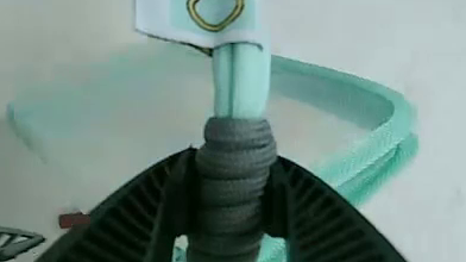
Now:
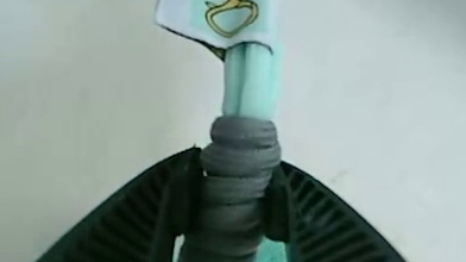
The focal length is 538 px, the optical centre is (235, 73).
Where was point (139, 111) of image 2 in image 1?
[37, 28]
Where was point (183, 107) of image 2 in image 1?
[79, 16]
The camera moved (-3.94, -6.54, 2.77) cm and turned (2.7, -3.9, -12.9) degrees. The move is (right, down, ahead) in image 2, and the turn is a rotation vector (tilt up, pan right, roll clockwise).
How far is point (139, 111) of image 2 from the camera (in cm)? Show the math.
In image 1: (37, 28)
Lens distortion: small
Without the rotation = (37, 28) rotated by (-2.7, 3.9, 12.9) degrees = (90, 16)
Parallax in y = 16 − 111 = -95 px
Pixels from centre = 16 − 73 = -57 px
Depth = (focal length × move down − pixels from centre × move ahead) ÷ parallax = (538 × (-6.54) − (-57) × 2.77) ÷ (-95) = (-3518.52 − (-157.89)) ÷ (-95) = -3360.63 ÷ (-95) = 35.4 cm
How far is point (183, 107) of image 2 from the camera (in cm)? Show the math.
In image 1: (79, 16)
Lens distortion: small
Without the rotation = (79, 16) rotated by (-2.7, 3.9, 12.9) degrees = (132, 13)
Parallax in y = 13 − 107 = -94 px
Pixels from centre = 13 − 73 = -60 px
Depth = (focal length × move down − pixels from centre × move ahead) ÷ parallax = (538 × (-6.54) − (-60) × 2.77) ÷ (-94) = (-3518.52 − (-166.2)) ÷ (-94) = -3352.32 ÷ (-94) = 35.7 cm
